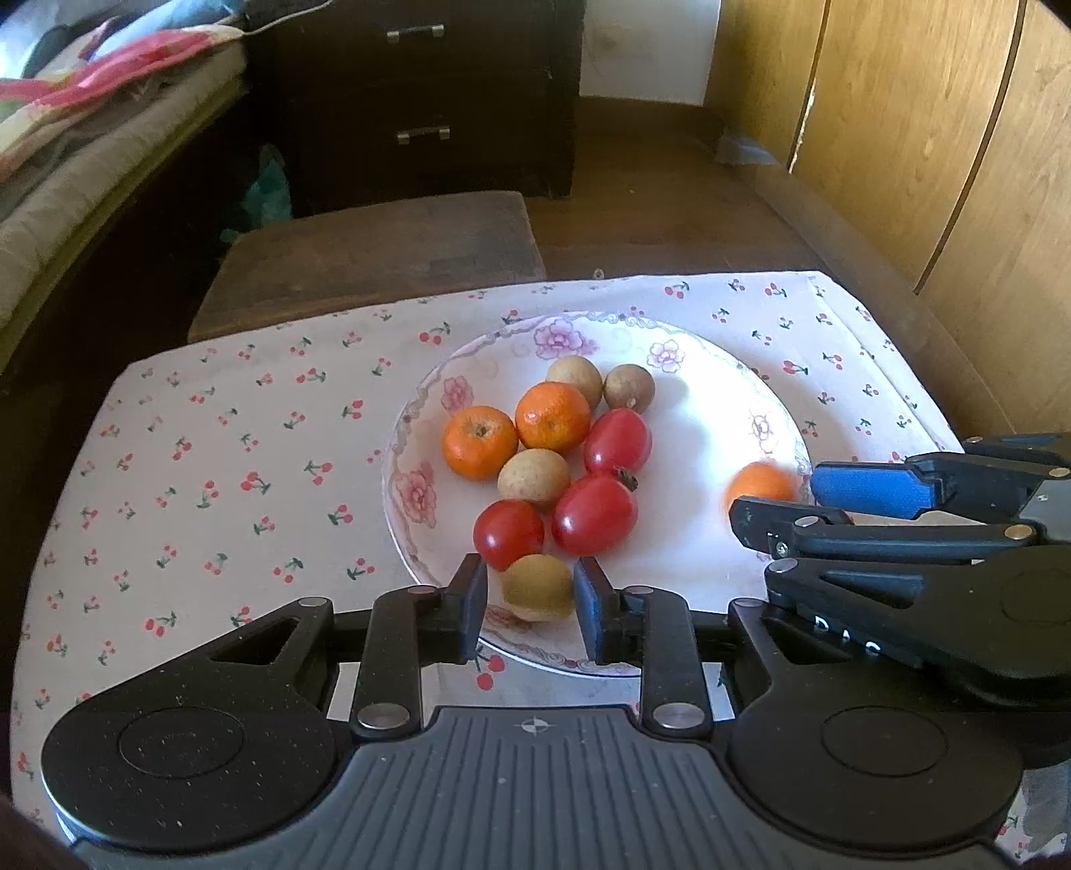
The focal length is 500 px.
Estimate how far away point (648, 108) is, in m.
1.054
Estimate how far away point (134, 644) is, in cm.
17.0
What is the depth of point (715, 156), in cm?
109.7
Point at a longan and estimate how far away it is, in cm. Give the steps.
Pixel: (539, 587)
Endpoints: (536, 554), (538, 621)
Span in pixels = sqrt((538 - 536)^2 + (621 - 554)^2) = 67 px
True span: about 2.2 cm
Distance = focal length * true span / span in pixels = 500 * 2.2 / 67 = 16.4 cm
